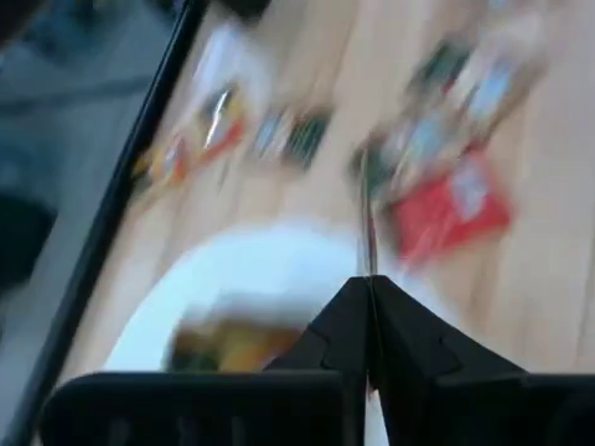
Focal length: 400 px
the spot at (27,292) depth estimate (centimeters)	246.7
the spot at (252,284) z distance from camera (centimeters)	31.5
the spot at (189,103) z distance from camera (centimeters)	46.8
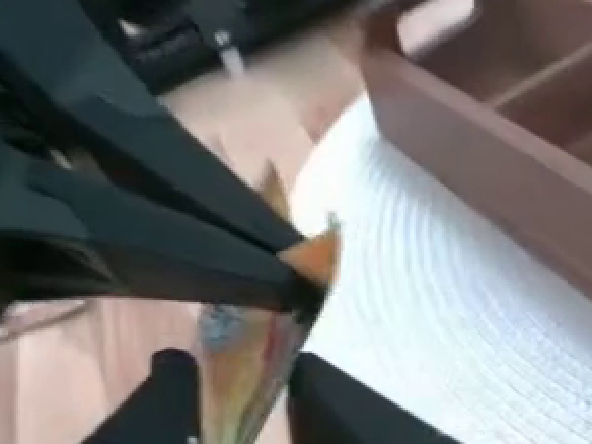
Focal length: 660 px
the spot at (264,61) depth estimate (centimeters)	43.7
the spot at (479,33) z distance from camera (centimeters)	31.2
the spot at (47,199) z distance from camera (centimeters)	11.0
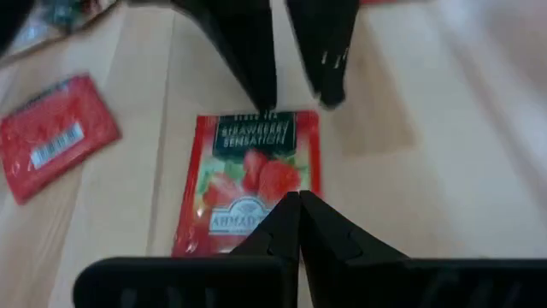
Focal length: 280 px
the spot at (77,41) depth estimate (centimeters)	21.0
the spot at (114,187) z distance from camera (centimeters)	14.1
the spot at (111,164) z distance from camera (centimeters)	14.9
